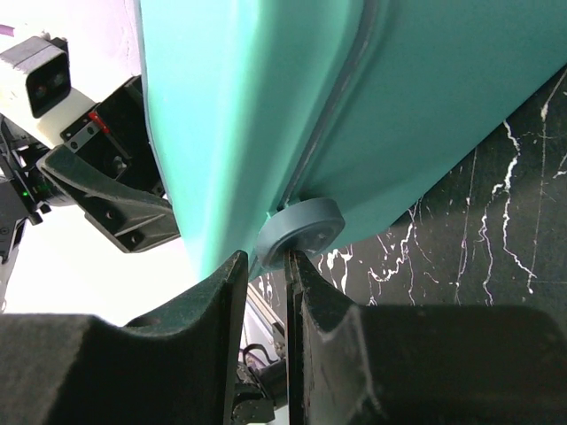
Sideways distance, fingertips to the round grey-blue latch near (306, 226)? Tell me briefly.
0.7 inches right, more or less.
